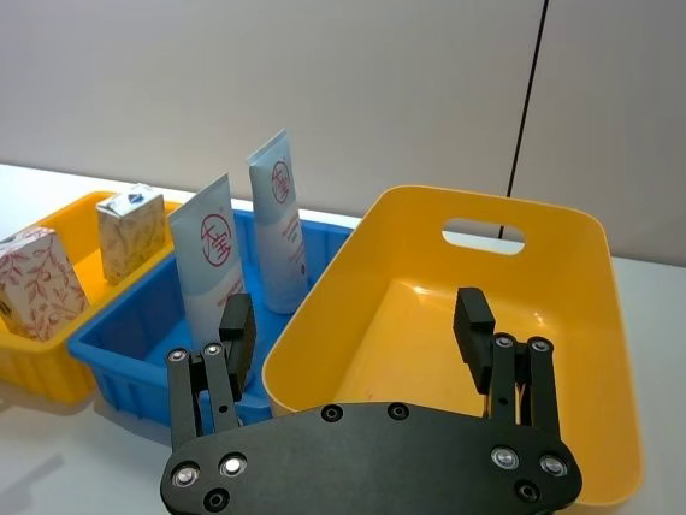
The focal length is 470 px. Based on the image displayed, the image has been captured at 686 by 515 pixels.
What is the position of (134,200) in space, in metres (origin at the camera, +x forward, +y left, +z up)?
(0.468, 0.209, 0.057)

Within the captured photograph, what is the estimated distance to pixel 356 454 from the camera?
0.112 meters

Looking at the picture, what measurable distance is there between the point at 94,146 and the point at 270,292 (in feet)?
1.532

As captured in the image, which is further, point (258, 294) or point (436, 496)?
point (258, 294)

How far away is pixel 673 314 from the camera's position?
0.468 m

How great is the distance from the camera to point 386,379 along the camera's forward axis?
1.306ft

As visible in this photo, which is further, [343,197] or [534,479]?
[343,197]

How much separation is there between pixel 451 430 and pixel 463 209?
0.344 m

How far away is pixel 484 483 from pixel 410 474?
0.053ft

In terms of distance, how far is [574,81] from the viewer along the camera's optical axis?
1.527ft

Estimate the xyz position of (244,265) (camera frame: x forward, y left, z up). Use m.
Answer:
(0.531, 0.110, -0.009)

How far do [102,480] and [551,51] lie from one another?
1.746ft

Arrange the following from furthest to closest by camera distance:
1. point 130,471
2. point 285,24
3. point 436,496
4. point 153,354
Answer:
point 285,24
point 153,354
point 130,471
point 436,496

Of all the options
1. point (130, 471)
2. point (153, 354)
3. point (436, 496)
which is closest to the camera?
point (436, 496)

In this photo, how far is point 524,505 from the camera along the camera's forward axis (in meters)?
0.101

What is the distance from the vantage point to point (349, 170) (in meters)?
0.615

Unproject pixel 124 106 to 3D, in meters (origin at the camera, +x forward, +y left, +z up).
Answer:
(0.667, 0.313, 0.217)

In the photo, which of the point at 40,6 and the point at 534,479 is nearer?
the point at 534,479

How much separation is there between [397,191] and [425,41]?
169 mm

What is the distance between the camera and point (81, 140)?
2.394 feet

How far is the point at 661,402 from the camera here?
383 mm

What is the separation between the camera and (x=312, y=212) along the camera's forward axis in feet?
2.181

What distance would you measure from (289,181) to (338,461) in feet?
1.097
